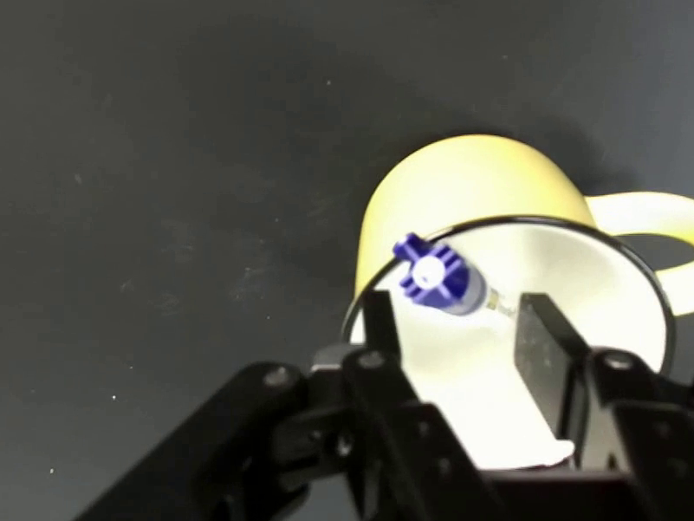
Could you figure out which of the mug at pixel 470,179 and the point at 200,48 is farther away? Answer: point at 200,48
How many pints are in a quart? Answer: 2 pints
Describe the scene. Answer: A pale yellow enamel-style mug with a white inside and a dark rim sits on a dark surface. A small blue and white item is at the mug's opening. Black gripper fingers reach in from the bottom of the view.
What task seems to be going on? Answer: Placing a small item in a mug
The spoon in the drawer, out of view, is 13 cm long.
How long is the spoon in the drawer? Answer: The spoon in the drawer is 13 cm long.
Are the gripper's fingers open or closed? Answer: Open
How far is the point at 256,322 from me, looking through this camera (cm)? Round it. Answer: 29
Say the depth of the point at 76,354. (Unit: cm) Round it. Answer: 30
